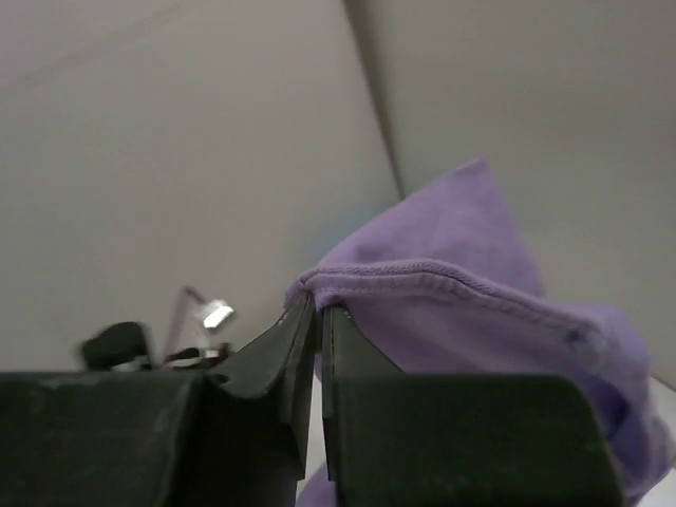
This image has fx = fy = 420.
(1) For the spot at pixel (520, 304) and the spot at pixel (285, 209), whose distance to the camera is larger? Tell me briefly.
Solution: That would be the spot at pixel (285, 209).
(2) Estimate, in the real 3D scene, the distance from the spot at pixel (128, 102) to the spot at pixel (285, 209). Use mm. Tell me briefly.
Solution: That's roughly 306 mm.
(3) Let me know the depth of the spot at pixel (368, 96). Use mm. Tell me briefly.
Solution: Its depth is about 781 mm.
